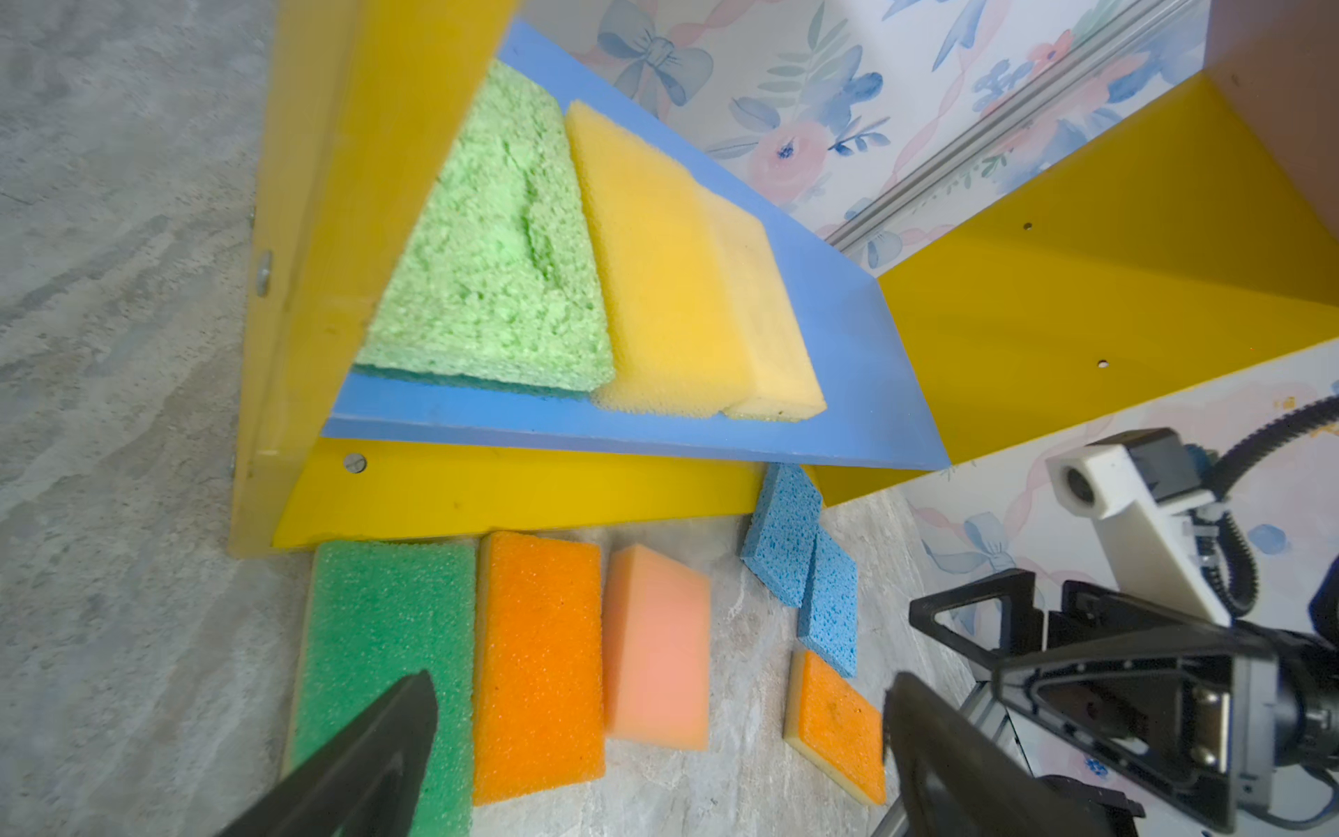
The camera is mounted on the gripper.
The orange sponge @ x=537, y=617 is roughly seven centimetres across.
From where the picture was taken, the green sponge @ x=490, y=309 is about thirteen centimetres away.
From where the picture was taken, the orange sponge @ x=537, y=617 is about twenty-five centimetres away.
